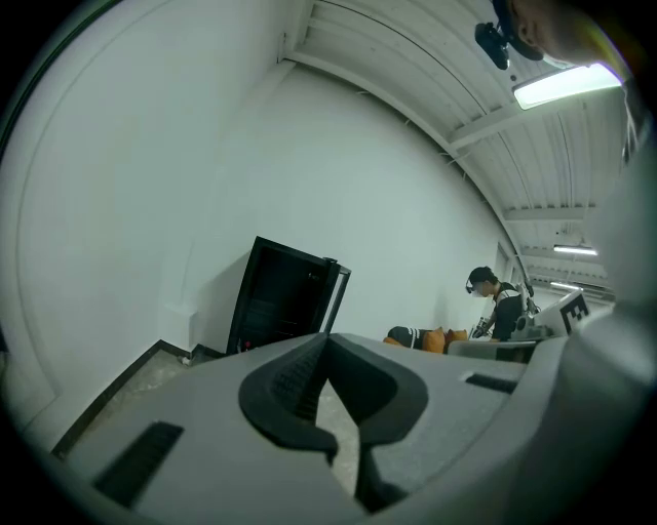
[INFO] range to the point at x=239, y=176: 35.7in
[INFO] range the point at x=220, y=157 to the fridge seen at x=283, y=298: 43.3in
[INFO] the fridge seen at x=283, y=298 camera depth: 38.4in
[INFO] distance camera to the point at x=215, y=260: 36.2in
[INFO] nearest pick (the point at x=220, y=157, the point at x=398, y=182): The point at x=220, y=157
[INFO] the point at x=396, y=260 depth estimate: 52.0in
